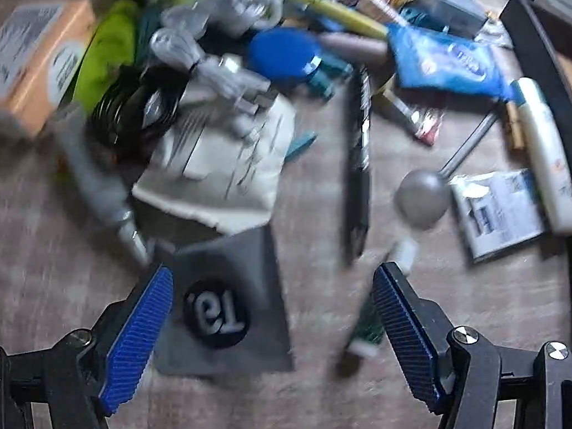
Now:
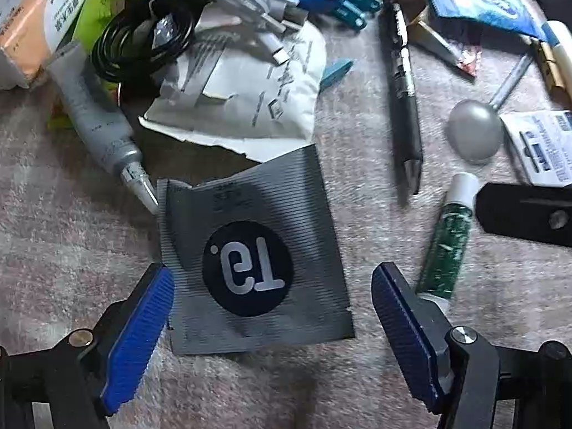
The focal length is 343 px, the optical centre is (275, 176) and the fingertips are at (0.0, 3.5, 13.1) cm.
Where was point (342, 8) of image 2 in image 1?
[313, 79]
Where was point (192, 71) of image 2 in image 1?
[176, 148]
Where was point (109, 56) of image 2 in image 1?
[105, 125]
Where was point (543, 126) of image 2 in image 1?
[494, 189]
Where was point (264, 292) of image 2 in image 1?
[228, 333]
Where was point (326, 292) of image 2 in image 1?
[274, 337]
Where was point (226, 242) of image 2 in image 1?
[200, 292]
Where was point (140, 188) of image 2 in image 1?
[133, 246]
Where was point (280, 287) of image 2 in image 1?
[240, 329]
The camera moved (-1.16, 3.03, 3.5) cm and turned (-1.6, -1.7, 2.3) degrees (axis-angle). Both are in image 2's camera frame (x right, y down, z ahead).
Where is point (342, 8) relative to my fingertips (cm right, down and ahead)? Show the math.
Match in image 1: (313, 79)
Lens distortion: too large to triangulate
Depth ≈ 19.6 cm
Right of the camera ≈ 4.2 cm
Down from the camera ≈ -10.7 cm
From the fingertips = (right, down, depth) − fingertips = (4.2, -10.7, 19.6) − (0.0, 3.5, 13.1) = (4.2, -14.2, 6.5) cm
If I closed now, would that point be between the fingertips? no
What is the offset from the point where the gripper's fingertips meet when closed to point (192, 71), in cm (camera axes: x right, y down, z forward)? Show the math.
Match in image 1: (176, 148)
Lens distortion: too large to triangulate
Depth ≈ 15.0 cm
Right of the camera ≈ -3.9 cm
Down from the camera ≈ -4.9 cm
From the fingertips = (right, down, depth) − fingertips = (-3.9, -4.9, 15.0) − (0.0, 3.5, 13.1) = (-3.9, -8.4, 1.9) cm
If I closed now, would that point be between the fingertips? no
